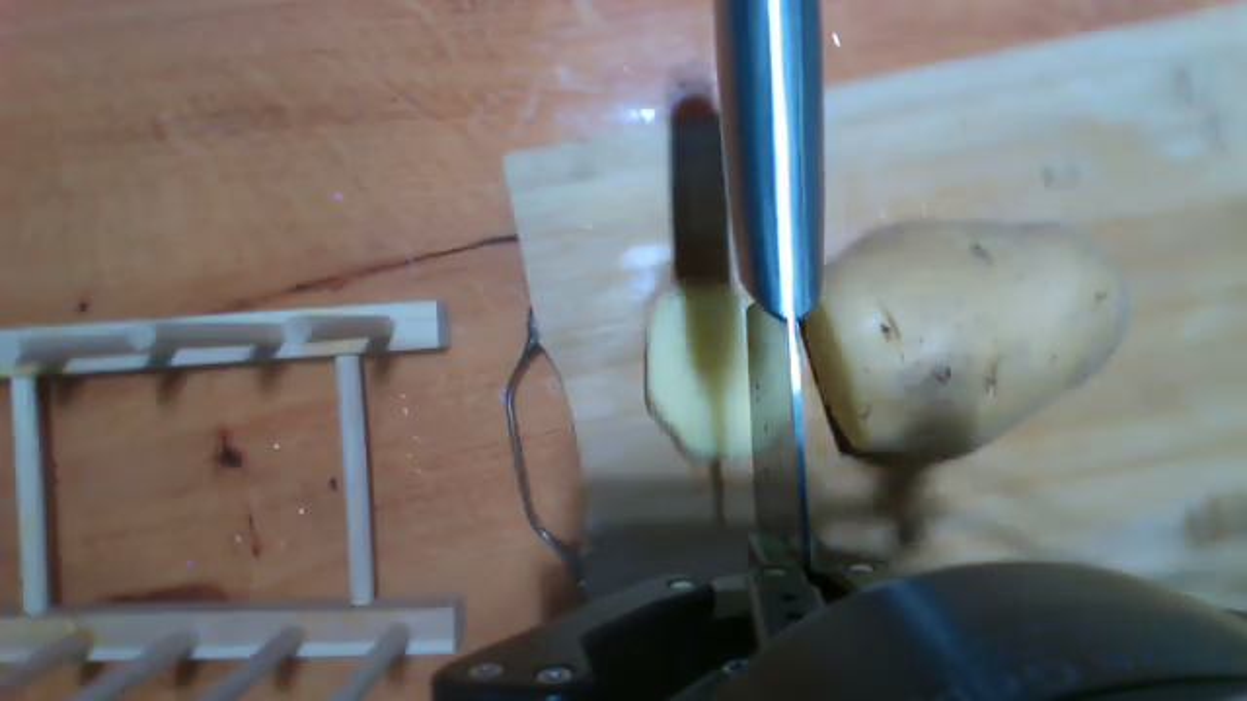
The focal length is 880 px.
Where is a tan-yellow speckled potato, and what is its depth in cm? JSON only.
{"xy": [967, 322], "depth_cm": 29.4}
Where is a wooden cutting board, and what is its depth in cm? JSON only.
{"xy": [1080, 129], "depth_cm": 35.2}
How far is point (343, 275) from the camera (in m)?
0.37
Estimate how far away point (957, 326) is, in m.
0.29
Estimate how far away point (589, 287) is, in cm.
35.3
